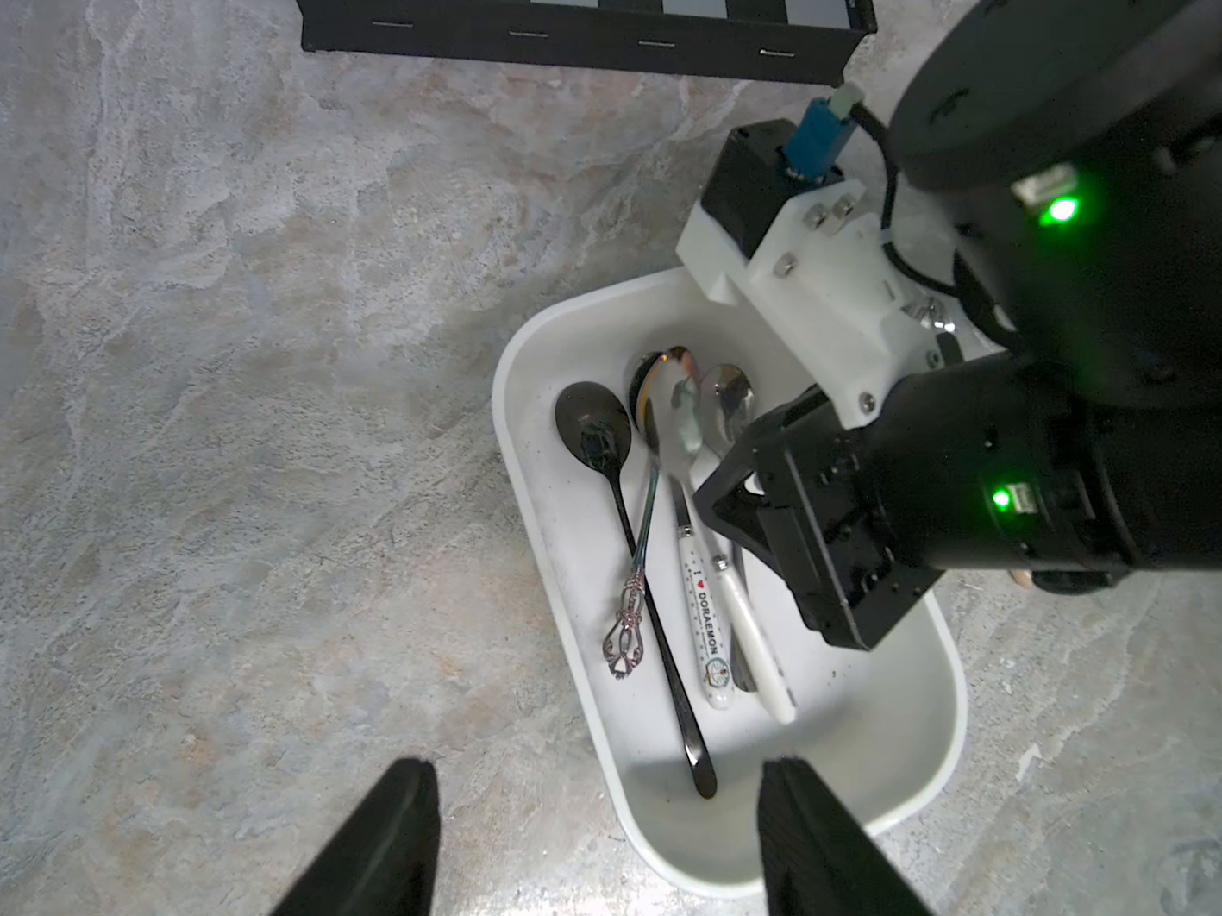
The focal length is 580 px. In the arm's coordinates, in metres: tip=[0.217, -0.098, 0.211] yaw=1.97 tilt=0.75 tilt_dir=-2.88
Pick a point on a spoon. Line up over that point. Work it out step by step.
Spoon: pixel (595, 430)
Going straight down, the gripper lands at: (551, 682)
Offset right in the image ≈ 0.020 m
Offset up in the image ≈ 0.121 m
Image right, in the arm's axes = (cos(yaw), sin(yaw)) = (cos(1.97), sin(1.97)) = (-0.389, 0.921)
Image up, in the arm's axes = (-sin(yaw), cos(yaw)) = (-0.921, -0.389)
Move = offset right · image right + offset up · image up = 0.020 · (-0.389, 0.921) + 0.121 · (-0.921, -0.389) = (-0.119, -0.029) m
Goal = tip + move = (0.217, -0.098) + (-0.119, -0.029) = (0.098, -0.127) m
Distance to move = √((-0.119)² + (-0.029)²) = 0.122 m
Lined up to begin with (within 0.02 m)? 0.122 ≥ 0.02, so no
